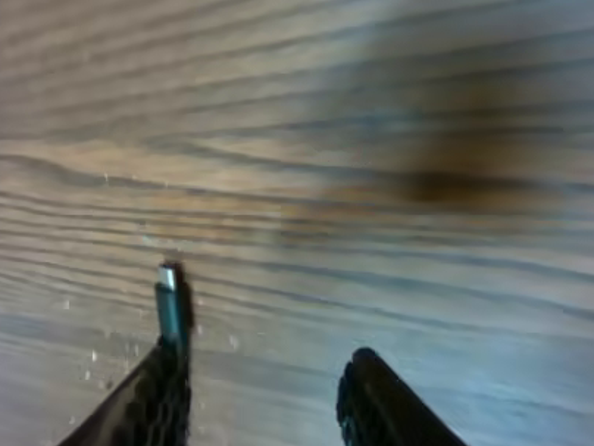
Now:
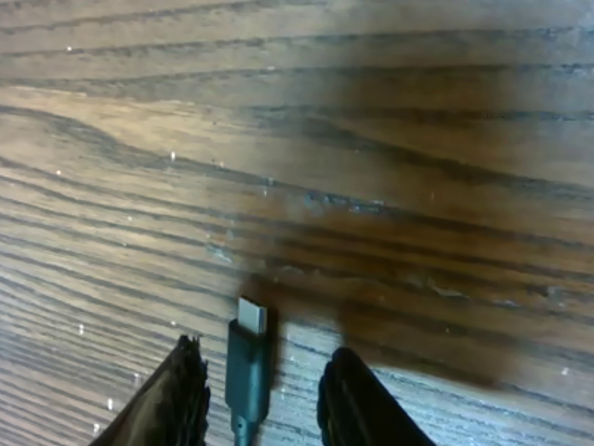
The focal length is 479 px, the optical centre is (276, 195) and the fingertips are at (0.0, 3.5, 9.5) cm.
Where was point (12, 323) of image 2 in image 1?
[19, 307]
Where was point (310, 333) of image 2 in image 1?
[208, 284]
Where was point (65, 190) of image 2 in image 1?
[42, 208]
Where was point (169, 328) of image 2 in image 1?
[122, 295]
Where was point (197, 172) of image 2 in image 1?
[122, 185]
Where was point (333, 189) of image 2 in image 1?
[203, 185]
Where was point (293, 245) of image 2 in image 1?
[187, 226]
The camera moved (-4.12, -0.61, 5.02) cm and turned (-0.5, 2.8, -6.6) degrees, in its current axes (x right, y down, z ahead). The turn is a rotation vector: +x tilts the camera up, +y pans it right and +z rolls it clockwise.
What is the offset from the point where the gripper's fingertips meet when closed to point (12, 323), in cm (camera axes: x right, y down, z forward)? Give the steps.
Match in image 1: (19, 307)
Lens distortion: small
With the camera's turn undone = (19, 307) rotated by (0.5, -2.8, 6.6) degrees = (-23, 273)
Parallax in y = 273 - 323 = -50 px
Pixels from centre = 273 - 195 = 78 px
Depth = (focal length * move down - pixels from centre * move ahead) / parallax = (479 * (-0.61) - 78 * 5.02) / (-50) = (-292.19 - 391.56) / (-50) = -683.75 / (-50) = 13.7 cm
Right of the camera = (x - centre x) * depth / focal length = (12 - 276) * 13.7 / 479 = -7.6 cm
Down from the camera = (y - centre y) * depth / focal length = (323 - 195) * 13.7 / 479 = 3.7 cm
From the fingertips = (right, down, depth) - fingertips = (-7.6, 3.7, 13.7) - (0.0, 3.5, 9.5) = (-7.6, 0.2, 4.2) cm
Is that point where the fingertips would close? no
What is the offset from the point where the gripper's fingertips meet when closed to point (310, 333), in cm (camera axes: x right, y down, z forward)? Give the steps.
Match in image 1: (208, 284)
Lens distortion: small
With the camera's turn undone = (208, 284) rotated by (0.5, -2.8, 6.6) degrees = (174, 271)
Parallax in x = 174 - 310 = -136 px
Pixels from centre = 174 - 276 = -102 px
Depth = (focal length * move right - pixels from centre * move ahead) / parallax = (479 * (-4.12) - (-102) * 5.02) / (-136) = (-1973.48 - (-512.04)) / (-136) = -1461.44 / (-136) = 10.7 cm
Right of the camera = (x - centre x) * depth / focal length = (310 - 276) * 10.7 / 479 = 0.8 cm
Down from the camera = (y - centre y) * depth / focal length = (333 - 195) * 10.7 / 479 = 3.1 cm
From the fingertips = (right, down, depth) - fingertips = (0.8, 3.1, 10.7) - (0.0, 3.5, 9.5) = (0.8, -0.4, 1.2) cm
Is that point where the fingertips would close? maybe
